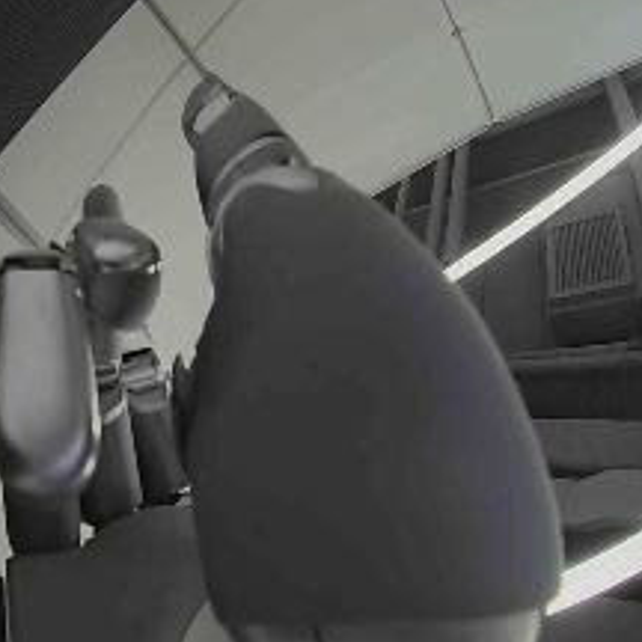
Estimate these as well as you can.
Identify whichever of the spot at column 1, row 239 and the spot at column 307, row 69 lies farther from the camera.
For the spot at column 1, row 239 versus the spot at column 307, row 69, the deeper object is the spot at column 307, row 69.
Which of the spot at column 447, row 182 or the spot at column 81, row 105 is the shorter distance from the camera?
Comparing how far the spot at column 447, row 182 and the spot at column 81, row 105 are from the camera, the nearer is the spot at column 81, row 105.
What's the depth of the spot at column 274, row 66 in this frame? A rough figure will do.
The distance between the lens and the spot at column 274, row 66 is 4 ft.
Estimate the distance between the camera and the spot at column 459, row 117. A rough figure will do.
The z-distance from the camera to the spot at column 459, row 117 is 5 ft.
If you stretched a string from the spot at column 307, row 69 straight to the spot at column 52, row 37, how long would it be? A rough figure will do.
The real-world distance between the spot at column 307, row 69 and the spot at column 52, row 37 is approximately 3 ft.
